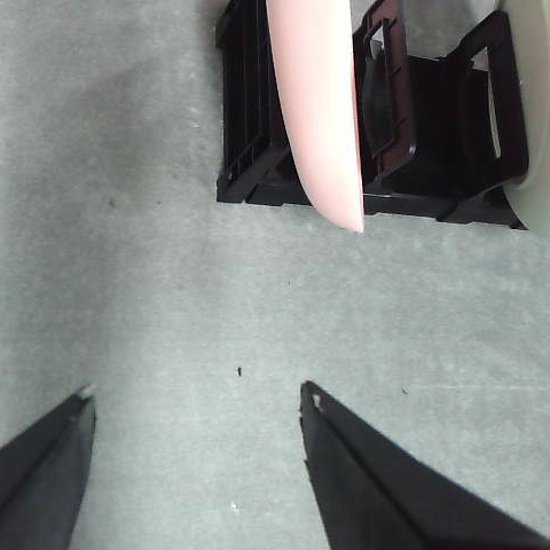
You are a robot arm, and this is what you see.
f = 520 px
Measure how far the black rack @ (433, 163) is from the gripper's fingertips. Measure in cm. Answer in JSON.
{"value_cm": 29.4}
